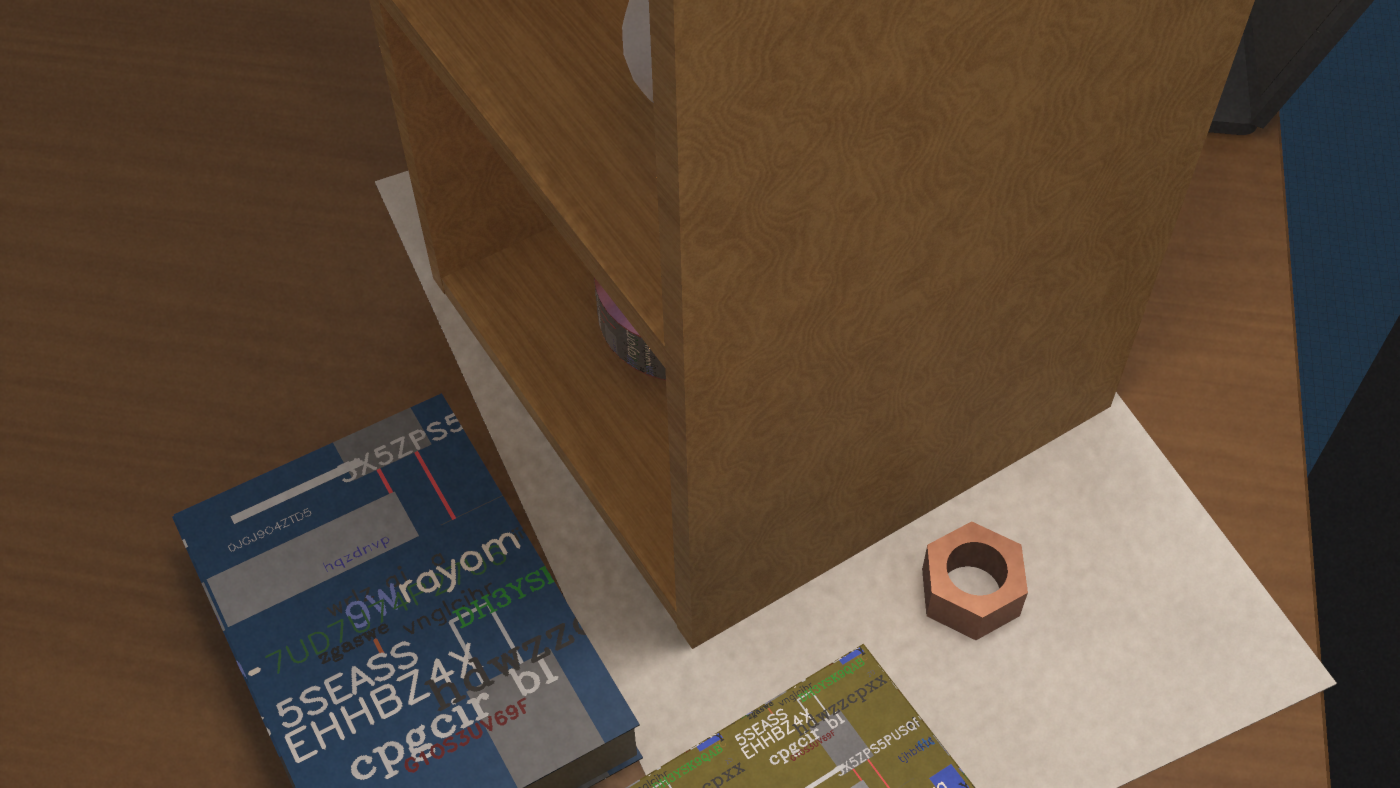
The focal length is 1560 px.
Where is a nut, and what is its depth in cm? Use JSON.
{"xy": [985, 557], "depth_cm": 64.7}
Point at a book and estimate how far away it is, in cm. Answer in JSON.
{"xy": [404, 620], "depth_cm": 60.8}
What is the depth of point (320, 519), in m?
0.635
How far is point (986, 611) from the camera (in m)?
0.621
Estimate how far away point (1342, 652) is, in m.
1.537
